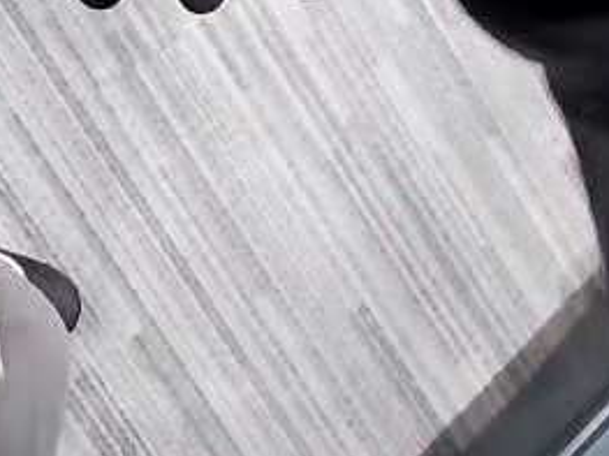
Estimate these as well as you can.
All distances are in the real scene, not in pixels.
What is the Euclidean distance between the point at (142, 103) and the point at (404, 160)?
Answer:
0.269 metres
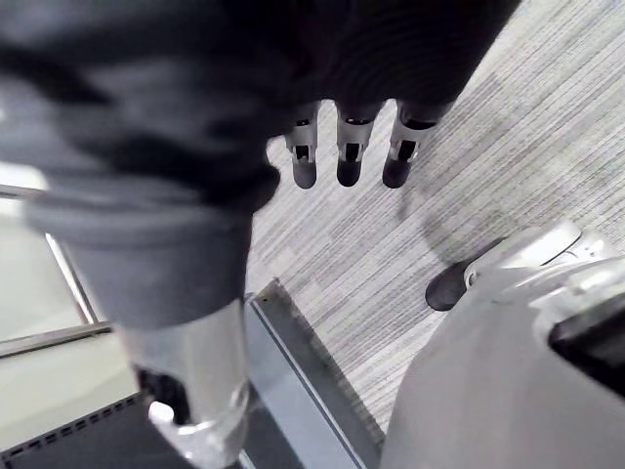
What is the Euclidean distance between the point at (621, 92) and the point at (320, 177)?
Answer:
0.515 metres
